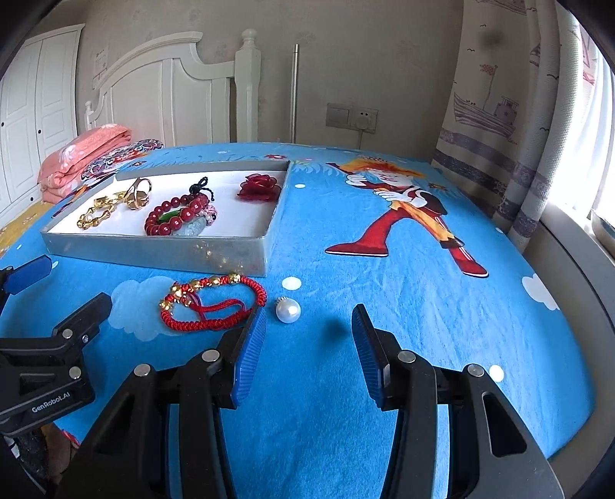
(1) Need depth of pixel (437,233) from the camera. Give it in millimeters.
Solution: 223 mm
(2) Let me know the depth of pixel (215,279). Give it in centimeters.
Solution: 14.7 cm
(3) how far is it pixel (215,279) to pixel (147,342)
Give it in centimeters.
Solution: 6.2 cm
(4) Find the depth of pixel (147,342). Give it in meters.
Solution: 0.108 m
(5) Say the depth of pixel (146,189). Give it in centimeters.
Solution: 26.5 cm
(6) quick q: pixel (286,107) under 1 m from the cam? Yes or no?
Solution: yes
